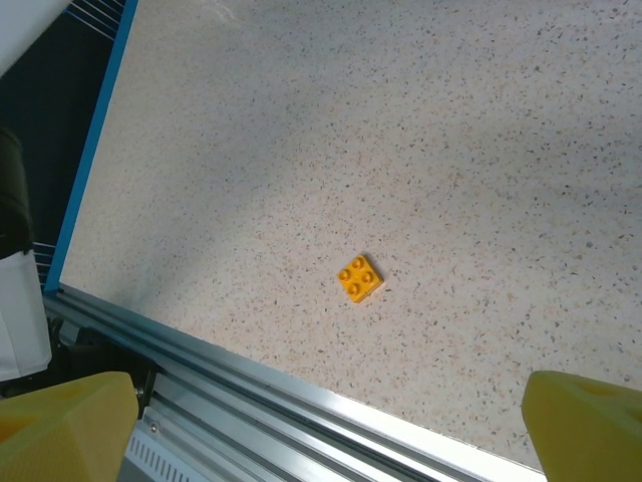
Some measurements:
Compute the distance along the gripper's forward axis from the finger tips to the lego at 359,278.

8.9 inches.

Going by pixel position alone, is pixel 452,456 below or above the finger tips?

Below.

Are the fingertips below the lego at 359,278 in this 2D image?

Yes.

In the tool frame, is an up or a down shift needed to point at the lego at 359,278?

Down.

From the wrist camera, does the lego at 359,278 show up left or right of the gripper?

Right.

